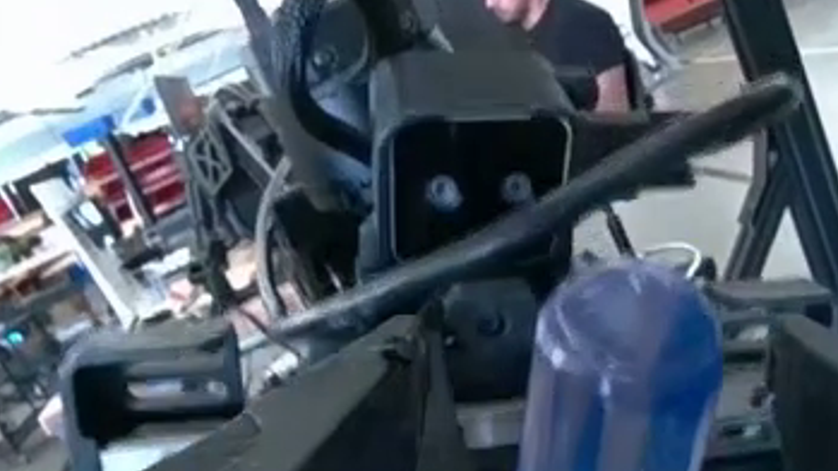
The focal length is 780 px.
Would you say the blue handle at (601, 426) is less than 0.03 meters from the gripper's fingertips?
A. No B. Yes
B

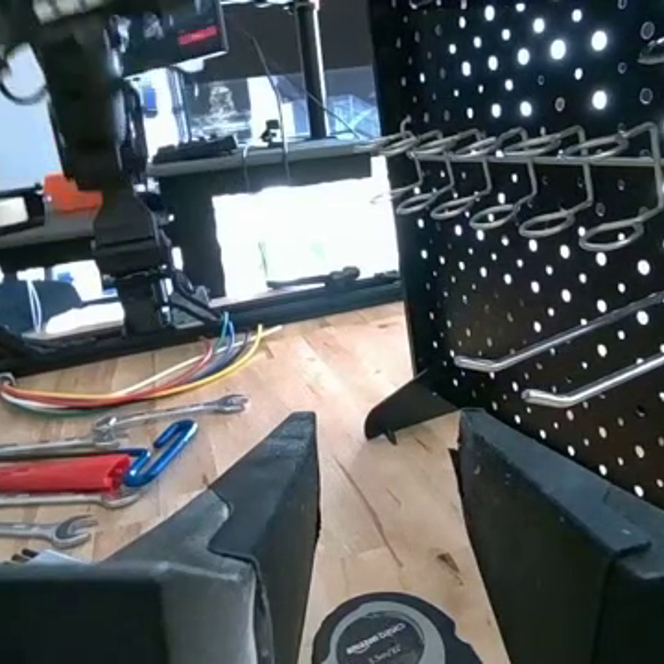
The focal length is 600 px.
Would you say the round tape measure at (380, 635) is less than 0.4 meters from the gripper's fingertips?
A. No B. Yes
B

